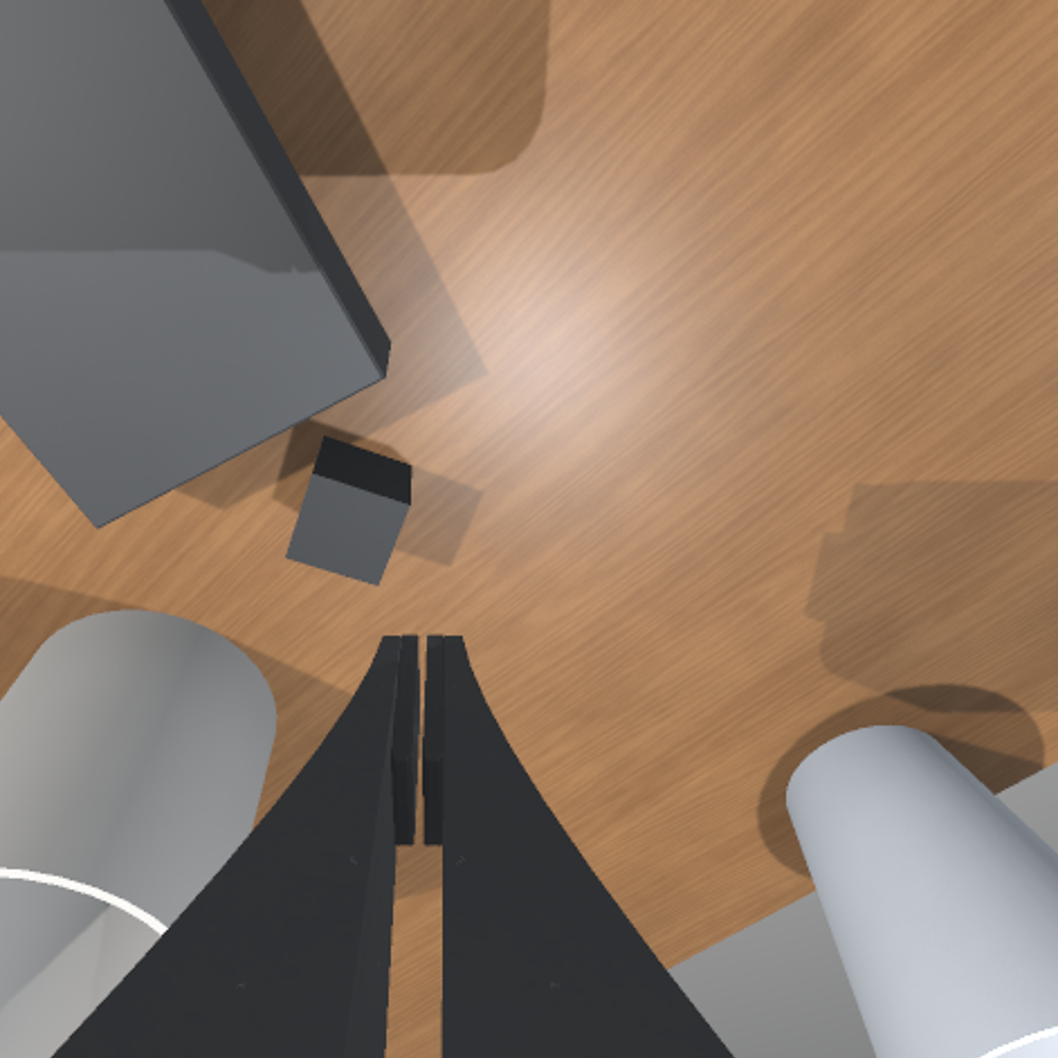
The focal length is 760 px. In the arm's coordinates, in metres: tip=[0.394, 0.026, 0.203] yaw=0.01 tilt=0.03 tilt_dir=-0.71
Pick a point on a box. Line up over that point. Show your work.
Box: at (73, 221)
Spot straight below the gripper: (425, 359)
Offset right in the picture ≈ -0.076 m
Offset up in the picture ≈ 0.041 m
Picture right, in the arm's axes = (cos(yaw), sin(yaw)) = (cos(0.01), sin(0.01)) = (1.000, 0.010)
Picture up, in the arm's axes = (-sin(yaw), cos(yaw)) = (-0.010, 1.000)
Move = offset right * picture right + offset up * picture up = -0.076 * (1.000, 0.010) + 0.041 * (-0.010, 1.000) = (-0.076, 0.040) m
Goal = tip + move = (0.394, 0.026) + (-0.076, 0.040) = (0.318, 0.066) m
Distance to move = sqrt((-0.076)^2 + 0.040^2) = 0.086 m
Lined up before the move (within 0.02 m)? 0.086 >= 0.02, so no
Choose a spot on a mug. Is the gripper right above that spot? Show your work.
Mug: at (70, 803)
Spot straight below the gripper: (425, 359)
Offset right in the picture ≈ -0.087 m
Offset up in the picture ≈ -0.086 m
Picture right, in the arm's axes = (cos(yaw), sin(yaw)) = (cos(0.01), sin(0.01)) = (1.000, 0.010)
Picture up, in the arm's axes = (-sin(yaw), cos(yaw)) = (-0.010, 1.000)
Move = offset right * picture right + offset up * picture up = -0.087 * (1.000, 0.010) + (-0.086) * (-0.010, 1.000) = (-0.086, -0.087) m
Goal = tip + move = (0.394, 0.026) + (-0.086, -0.087) = (0.308, -0.061) m
Distance to move = sqrt((-0.086)^2 + (-0.087)^2) = 0.122 m
Lined up (within 0.02 m)? 0.122 >= 0.02, so no
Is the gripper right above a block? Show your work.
Block: at (351, 513)
Spot straight below the gripper: (425, 359)
Offset right in the picture ≈ -0.020 m
Offset up in the picture ≈ -0.035 m
Picture right, in the arm's axes = (cos(yaw), sin(yaw)) = (cos(0.01), sin(0.01)) = (1.000, 0.010)
Picture up, in the arm's axes = (-sin(yaw), cos(yaw)) = (-0.010, 1.000)
Move = offset right * picture right + offset up * picture up = -0.020 * (1.000, 0.010) + (-0.035) * (-0.010, 1.000) = (-0.020, -0.035) m
Goal = tip + move = (0.394, 0.026) + (-0.020, -0.035) = (0.374, -0.009) m
Distance to move = sqrt((-0.020)^2 + (-0.035)^2) = 0.040 m
Lined up (within 0.02 m)? 0.040 >= 0.02, so no
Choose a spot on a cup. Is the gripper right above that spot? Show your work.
Cup: at (969, 924)
Spot straight below the gripper: (425, 359)
Offset right in the picture ≈ 0.151 m
Offset up in the picture ≈ -0.137 m
Picture right, in the arm's axes = (cos(yaw), sin(yaw)) = (cos(0.01), sin(0.01)) = (1.000, 0.010)
Picture up, in the arm's axes = (-sin(yaw), cos(yaw)) = (-0.010, 1.000)
Move = offset right * picture right + offset up * picture up = 0.151 * (1.000, 0.010) + (-0.137) * (-0.010, 1.000) = (0.152, -0.135) m
Goal = tip + move = (0.394, 0.026) + (0.152, -0.135) = (0.546, -0.109) m
Distance to move = sqrt(0.152^2 + (-0.135)^2) = 0.203 m
Lined up (within 0.02 m)? 0.203 >= 0.02, so no
